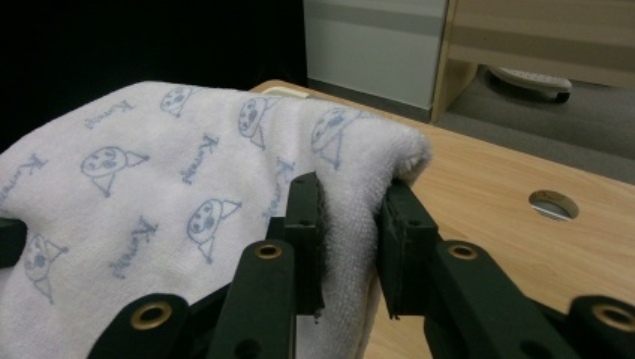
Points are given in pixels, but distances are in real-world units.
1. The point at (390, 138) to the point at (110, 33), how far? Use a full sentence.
The point at (110, 33) lies at a distance from the point at (390, 138) of about 1154 mm.
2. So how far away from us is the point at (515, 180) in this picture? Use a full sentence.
The point at (515, 180) lies at roughly 410 mm from the camera.
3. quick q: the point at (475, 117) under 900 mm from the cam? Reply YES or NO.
NO
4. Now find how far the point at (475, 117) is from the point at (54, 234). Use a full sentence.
The point at (54, 234) and the point at (475, 117) sit about 1716 mm from each other.
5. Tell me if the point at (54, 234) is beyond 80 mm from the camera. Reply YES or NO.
YES
